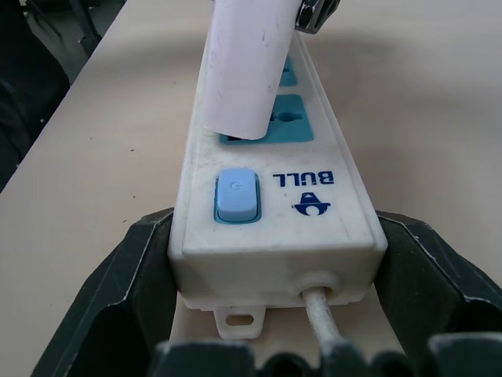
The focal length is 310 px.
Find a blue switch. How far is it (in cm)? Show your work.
Pixel: (236, 200)
Edge pixels: (216, 195), (257, 195)
Apparent size = 257 - 216 = 41 px
True size ≈ 1.1 cm
Depth = focal length * true size / apparent size = 310 * 1.1 / 41 = 8.3 cm
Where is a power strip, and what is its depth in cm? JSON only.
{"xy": [314, 233], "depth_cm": 7.9}
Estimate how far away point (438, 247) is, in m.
0.067
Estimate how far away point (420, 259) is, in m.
0.067
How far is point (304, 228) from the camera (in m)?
0.080
